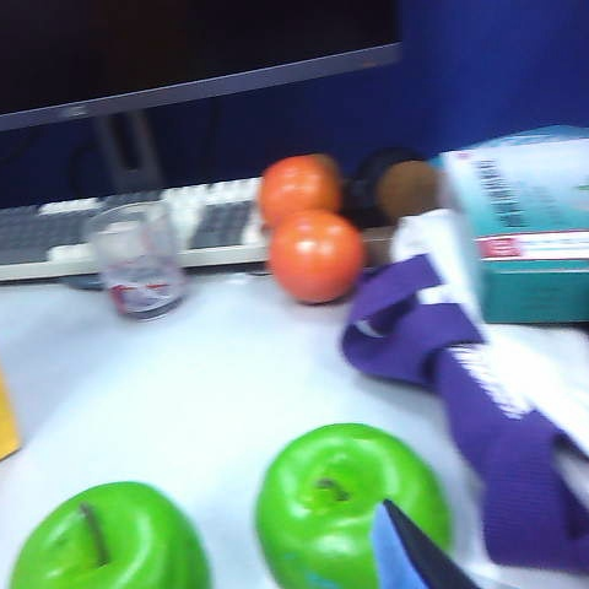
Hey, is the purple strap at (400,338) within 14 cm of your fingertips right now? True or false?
false
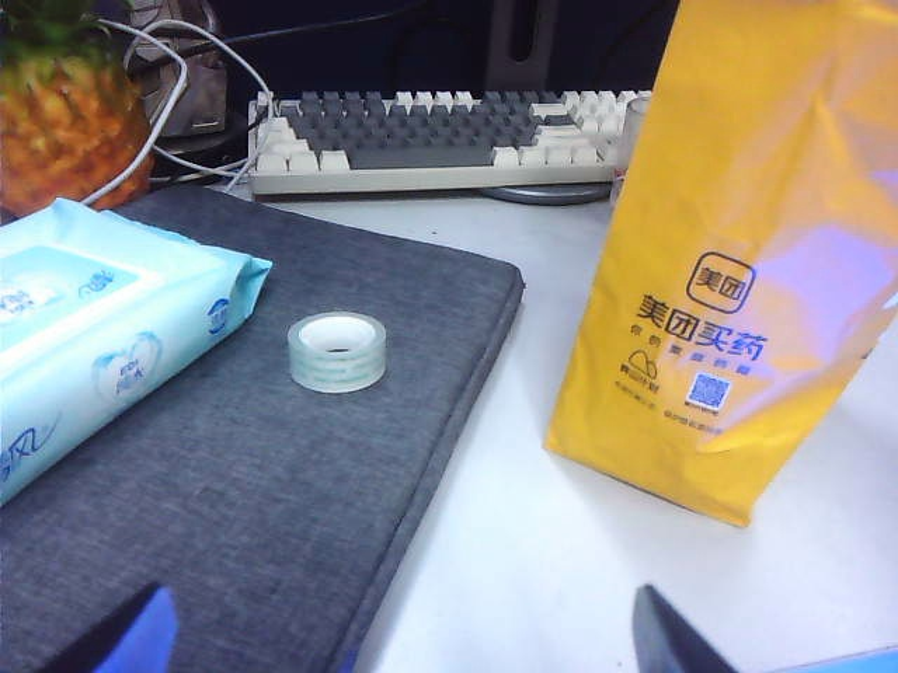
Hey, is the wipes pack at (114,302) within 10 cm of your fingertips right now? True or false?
false
